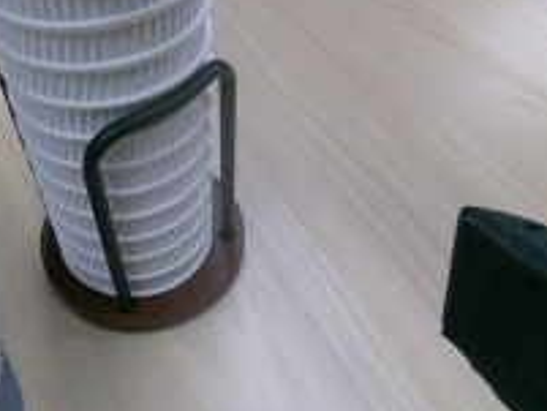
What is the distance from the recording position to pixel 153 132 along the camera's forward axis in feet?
0.664

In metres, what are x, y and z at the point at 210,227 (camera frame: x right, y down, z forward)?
(-0.031, 0.011, 0.291)

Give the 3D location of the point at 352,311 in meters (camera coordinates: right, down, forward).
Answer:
(0.037, 0.051, 0.299)

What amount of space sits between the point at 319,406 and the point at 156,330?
82 millimetres

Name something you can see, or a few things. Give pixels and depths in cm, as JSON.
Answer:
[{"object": "holder", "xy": [153, 287], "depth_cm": 27.4}]

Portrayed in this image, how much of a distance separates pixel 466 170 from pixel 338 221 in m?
0.084

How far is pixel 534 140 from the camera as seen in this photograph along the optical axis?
0.378 m

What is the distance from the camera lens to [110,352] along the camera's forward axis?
27.4 centimetres

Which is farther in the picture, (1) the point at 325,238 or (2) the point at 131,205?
(1) the point at 325,238

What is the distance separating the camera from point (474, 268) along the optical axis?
9.5 cm

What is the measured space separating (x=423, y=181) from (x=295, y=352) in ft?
0.428

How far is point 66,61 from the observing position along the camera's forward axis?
0.566ft

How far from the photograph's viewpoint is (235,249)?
302mm

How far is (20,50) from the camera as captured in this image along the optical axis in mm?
174

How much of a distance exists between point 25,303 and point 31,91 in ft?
0.461

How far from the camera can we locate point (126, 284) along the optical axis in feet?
0.848

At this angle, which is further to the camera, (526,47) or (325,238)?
(526,47)

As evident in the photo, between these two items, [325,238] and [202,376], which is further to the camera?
[325,238]
